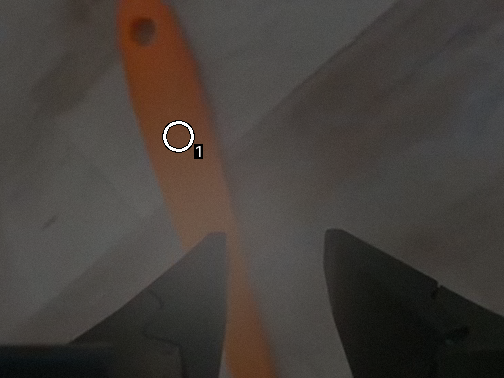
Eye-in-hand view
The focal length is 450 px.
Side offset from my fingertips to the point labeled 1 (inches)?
0.9 in left

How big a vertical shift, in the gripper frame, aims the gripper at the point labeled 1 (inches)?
1.0 in up

